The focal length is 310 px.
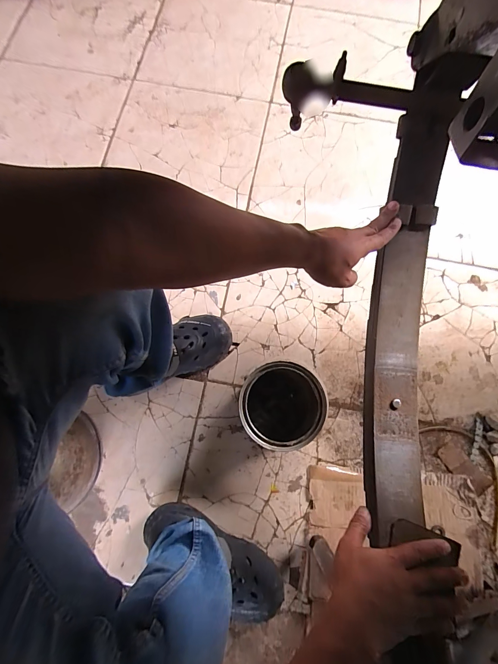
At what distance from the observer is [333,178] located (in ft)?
2.784

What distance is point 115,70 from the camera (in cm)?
84.6

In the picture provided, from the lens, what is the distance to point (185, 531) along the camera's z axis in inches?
19.85

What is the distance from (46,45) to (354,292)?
42.19 inches

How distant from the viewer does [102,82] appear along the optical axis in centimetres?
82.1

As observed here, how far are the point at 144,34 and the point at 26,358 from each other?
1.078 metres

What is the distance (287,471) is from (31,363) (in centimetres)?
53.9

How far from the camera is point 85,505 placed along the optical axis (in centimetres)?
61.0

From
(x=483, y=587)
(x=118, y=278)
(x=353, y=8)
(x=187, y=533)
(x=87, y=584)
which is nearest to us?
(x=118, y=278)

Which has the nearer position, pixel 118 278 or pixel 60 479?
pixel 118 278

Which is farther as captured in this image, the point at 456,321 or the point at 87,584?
the point at 456,321

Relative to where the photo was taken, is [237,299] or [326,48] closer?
[237,299]

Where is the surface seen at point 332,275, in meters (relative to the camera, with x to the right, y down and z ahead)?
(0.105, -0.071, 0.383)

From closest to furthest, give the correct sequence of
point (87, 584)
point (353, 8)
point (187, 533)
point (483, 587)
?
point (87, 584)
point (187, 533)
point (483, 587)
point (353, 8)

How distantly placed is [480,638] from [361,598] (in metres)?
0.478

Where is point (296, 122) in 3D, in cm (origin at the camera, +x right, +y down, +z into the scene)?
(7.1, -31.4, 45.7)

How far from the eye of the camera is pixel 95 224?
0.701ft

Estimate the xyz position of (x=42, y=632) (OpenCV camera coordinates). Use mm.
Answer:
(-178, 259, 263)

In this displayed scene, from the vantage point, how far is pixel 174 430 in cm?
65.4

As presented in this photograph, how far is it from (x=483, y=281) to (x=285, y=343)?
52.4 centimetres

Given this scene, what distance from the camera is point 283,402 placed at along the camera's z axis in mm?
655

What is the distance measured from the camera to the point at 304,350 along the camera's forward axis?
72.2 cm

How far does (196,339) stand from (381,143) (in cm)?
76.7
